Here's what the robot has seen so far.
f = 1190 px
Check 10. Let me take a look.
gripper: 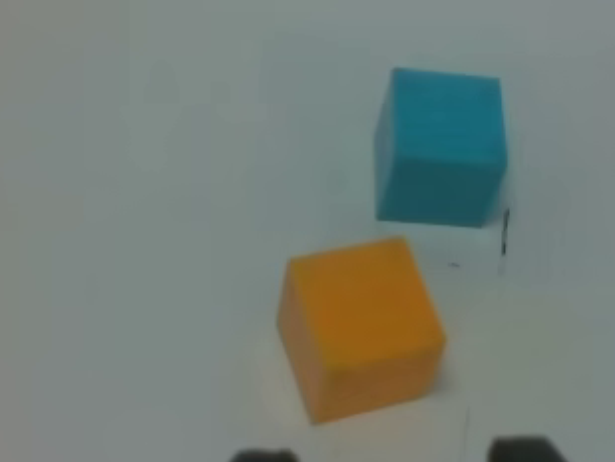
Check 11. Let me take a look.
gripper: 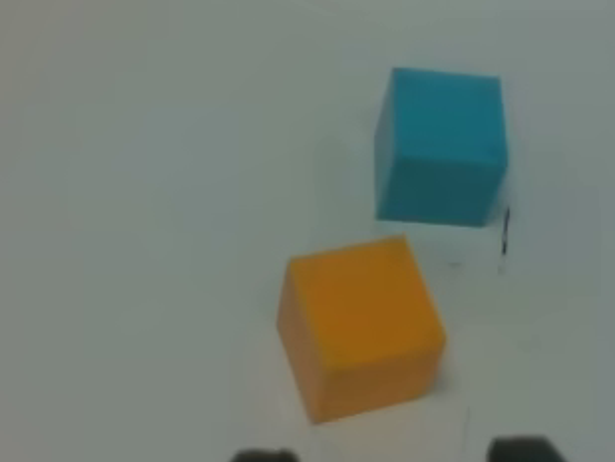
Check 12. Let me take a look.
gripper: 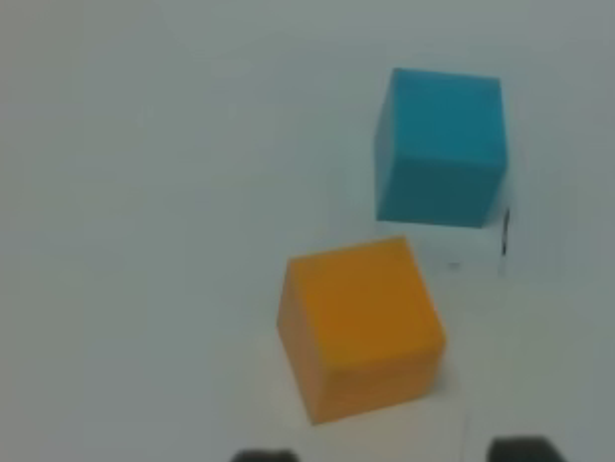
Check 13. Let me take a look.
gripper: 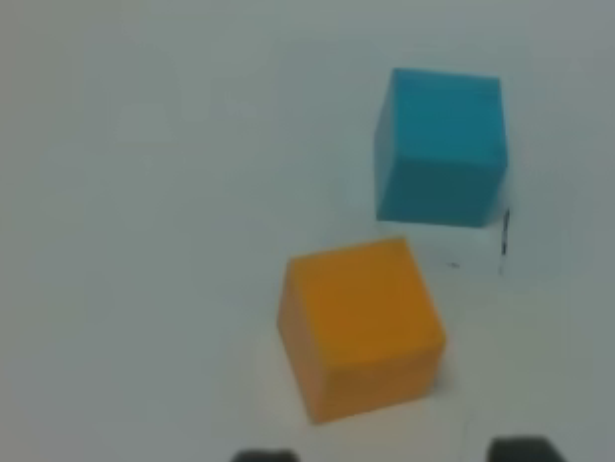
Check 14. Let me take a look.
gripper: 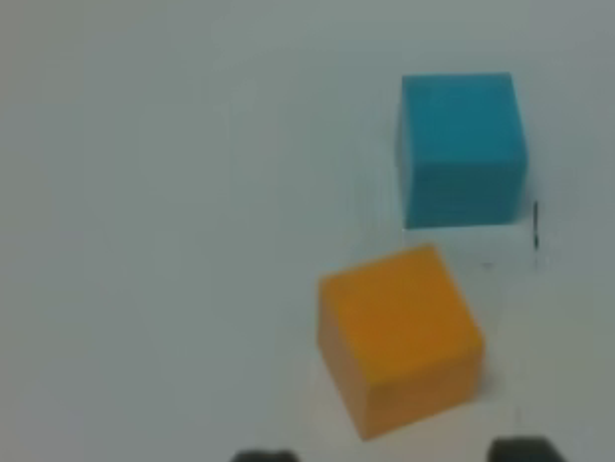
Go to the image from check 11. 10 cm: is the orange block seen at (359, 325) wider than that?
No.
